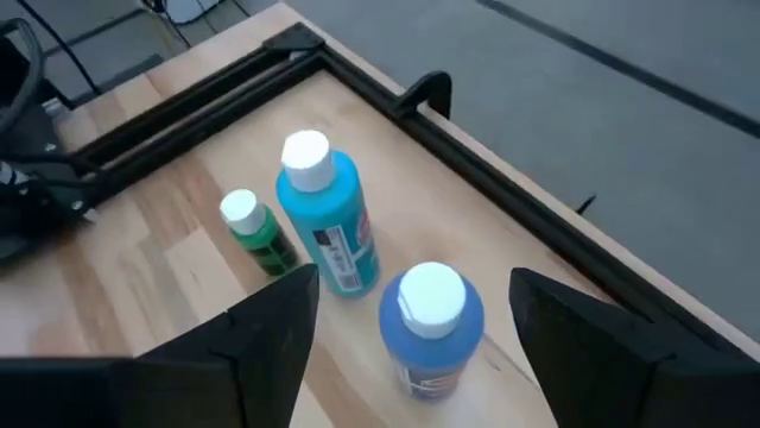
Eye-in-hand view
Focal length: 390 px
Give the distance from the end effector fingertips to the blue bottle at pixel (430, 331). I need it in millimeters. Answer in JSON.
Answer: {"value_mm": 60}
